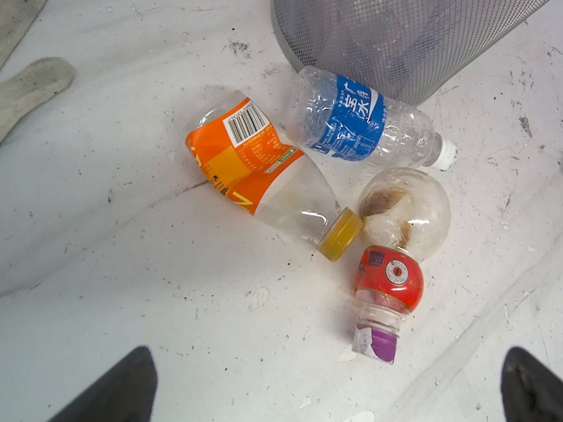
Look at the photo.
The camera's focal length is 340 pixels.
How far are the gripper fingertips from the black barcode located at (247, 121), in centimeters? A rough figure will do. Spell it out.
twenty-one centimetres
